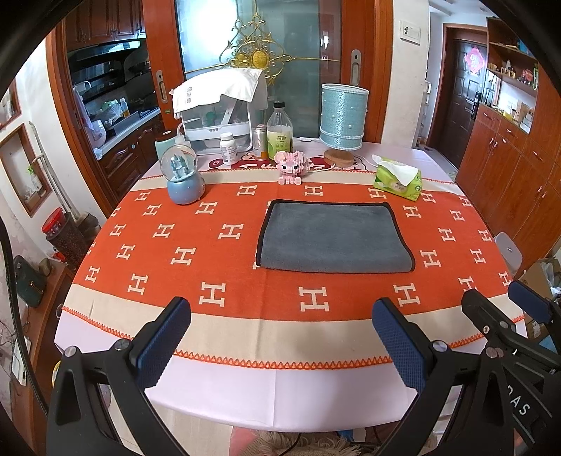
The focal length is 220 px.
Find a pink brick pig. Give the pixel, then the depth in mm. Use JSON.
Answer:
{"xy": [292, 166], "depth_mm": 527}

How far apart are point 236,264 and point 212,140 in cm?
49.9

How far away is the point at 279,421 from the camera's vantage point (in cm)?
21.4

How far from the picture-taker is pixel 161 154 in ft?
1.963

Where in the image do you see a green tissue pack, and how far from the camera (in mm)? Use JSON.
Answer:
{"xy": [394, 182], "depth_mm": 487}

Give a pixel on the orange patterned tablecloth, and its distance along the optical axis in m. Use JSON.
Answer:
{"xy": [196, 253], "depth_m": 0.416}

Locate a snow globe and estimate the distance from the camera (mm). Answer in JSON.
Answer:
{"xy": [182, 175], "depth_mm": 484}

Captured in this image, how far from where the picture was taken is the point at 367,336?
0.290 m

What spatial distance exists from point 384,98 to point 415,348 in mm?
878

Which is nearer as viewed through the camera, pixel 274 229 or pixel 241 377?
pixel 241 377

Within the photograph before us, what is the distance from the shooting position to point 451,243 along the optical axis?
1.304ft

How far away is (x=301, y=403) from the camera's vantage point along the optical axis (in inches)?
9.12

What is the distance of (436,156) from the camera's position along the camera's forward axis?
91.38 inches

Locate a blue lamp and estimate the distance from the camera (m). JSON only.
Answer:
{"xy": [344, 122], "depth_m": 0.508}

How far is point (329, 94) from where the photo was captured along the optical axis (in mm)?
471

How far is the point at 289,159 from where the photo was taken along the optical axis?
518 millimetres

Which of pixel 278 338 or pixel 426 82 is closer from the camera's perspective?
pixel 278 338

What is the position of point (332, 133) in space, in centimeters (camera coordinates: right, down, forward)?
(14.9, -29.3, 54.4)

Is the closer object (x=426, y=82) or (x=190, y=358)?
(x=190, y=358)

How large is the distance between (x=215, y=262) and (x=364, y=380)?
13.02 inches

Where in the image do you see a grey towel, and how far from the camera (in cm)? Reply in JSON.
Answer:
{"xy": [334, 239], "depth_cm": 41.5}

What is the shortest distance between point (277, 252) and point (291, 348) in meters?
0.166

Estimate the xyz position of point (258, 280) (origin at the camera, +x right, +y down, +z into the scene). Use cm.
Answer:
(-3.6, 7.4, 37.1)
